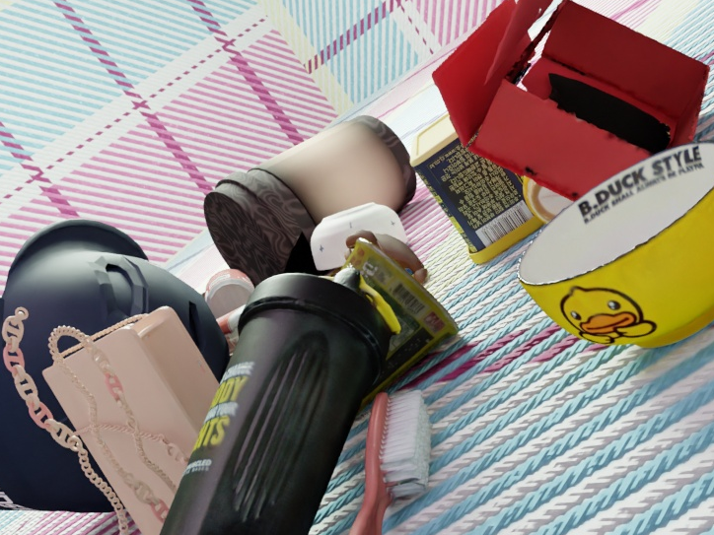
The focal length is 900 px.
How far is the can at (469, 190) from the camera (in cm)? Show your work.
Edges: (433, 123), (512, 245)
Actual span ~ 12.7 cm
Apparent span = sqrt((512 - 433)**2 + (245 - 123)**2) = 145 px
Distance = focal length * actual span / apparent span = 900 * 12.7 / 145 = 78.8 cm
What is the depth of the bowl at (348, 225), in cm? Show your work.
Edges: (311, 252), (400, 218)
Actual span ~ 10.4 cm
Apparent span = sqrt((400 - 311)**2 + (252 - 218)**2) = 95 px
Distance = focal length * actual span / apparent span = 900 * 10.4 / 95 = 98.5 cm
